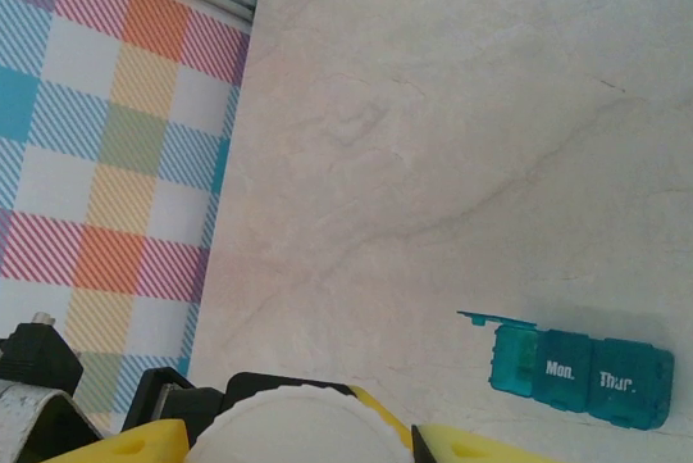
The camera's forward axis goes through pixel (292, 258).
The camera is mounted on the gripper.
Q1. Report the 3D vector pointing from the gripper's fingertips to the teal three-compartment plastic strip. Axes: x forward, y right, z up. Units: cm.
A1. (16.0, 14.5, -2.6)

